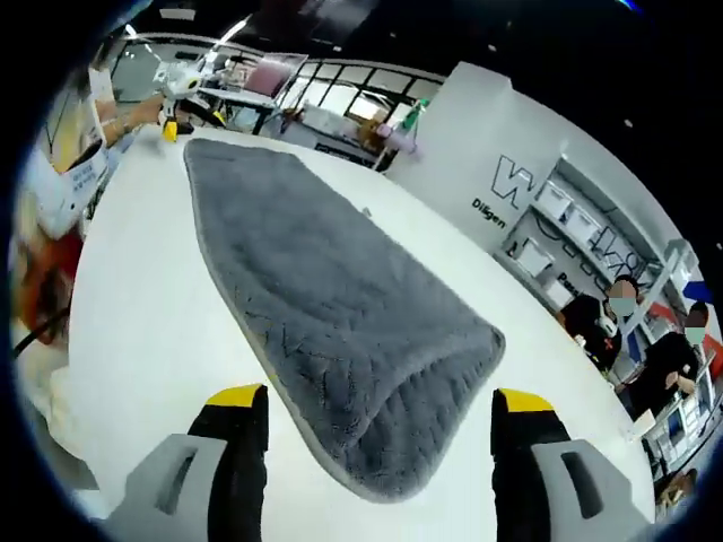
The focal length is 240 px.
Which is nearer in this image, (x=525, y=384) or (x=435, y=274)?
(x=525, y=384)

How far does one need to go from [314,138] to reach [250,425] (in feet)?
8.270

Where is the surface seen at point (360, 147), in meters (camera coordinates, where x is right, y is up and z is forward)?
(-0.166, 1.577, 2.481)

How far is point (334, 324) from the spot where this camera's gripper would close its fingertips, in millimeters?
72

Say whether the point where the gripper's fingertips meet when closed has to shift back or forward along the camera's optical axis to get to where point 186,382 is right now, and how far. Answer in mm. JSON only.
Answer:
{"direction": "back", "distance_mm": 33}

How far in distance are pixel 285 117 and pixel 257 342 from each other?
3.028m

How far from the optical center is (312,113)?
6.612 ft

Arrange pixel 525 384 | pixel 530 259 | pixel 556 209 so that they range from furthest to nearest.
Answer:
pixel 530 259 → pixel 556 209 → pixel 525 384

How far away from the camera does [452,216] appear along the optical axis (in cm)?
264.0

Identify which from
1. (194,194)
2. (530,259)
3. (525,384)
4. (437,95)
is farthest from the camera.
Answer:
(437,95)

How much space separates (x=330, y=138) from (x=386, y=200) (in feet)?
6.215

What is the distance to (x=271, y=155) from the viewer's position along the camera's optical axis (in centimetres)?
48.5

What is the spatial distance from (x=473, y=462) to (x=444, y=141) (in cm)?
299.9

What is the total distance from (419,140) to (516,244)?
66.01 inches

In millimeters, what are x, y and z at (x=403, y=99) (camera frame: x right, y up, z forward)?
(485, 3076, 3158)

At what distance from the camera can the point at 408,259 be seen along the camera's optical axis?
0.381 m

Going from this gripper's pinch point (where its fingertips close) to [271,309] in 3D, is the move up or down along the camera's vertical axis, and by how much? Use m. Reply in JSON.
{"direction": "up", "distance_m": 0.036}

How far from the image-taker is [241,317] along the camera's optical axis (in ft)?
0.486

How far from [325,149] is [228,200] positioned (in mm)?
2333

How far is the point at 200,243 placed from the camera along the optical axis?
179mm

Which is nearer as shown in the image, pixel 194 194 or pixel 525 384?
pixel 194 194

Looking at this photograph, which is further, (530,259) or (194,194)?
(530,259)

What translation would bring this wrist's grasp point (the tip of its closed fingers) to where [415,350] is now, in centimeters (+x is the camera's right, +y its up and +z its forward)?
(2.2, -0.2, 6.4)

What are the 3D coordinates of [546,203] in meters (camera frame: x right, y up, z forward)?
(1.449, 0.663, 1.569)

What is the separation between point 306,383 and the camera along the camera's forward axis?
0.433ft

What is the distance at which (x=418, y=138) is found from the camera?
8.272 ft

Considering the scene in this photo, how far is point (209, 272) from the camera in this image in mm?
164
